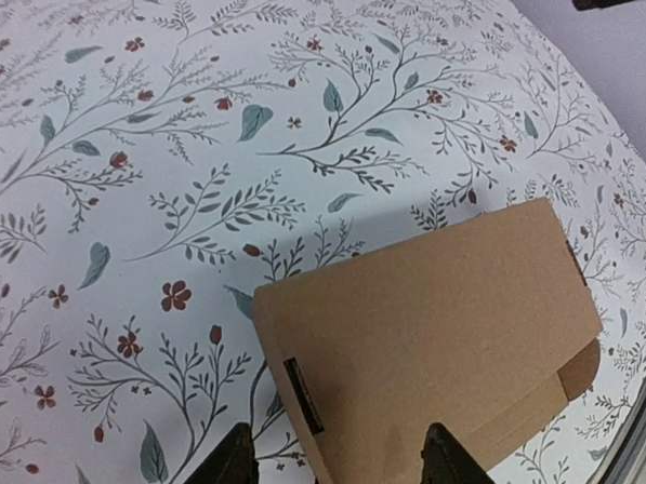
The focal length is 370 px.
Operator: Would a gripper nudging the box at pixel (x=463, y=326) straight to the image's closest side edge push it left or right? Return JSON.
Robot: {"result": "right"}
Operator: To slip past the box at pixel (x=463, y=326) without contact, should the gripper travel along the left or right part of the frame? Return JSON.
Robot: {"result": "left"}
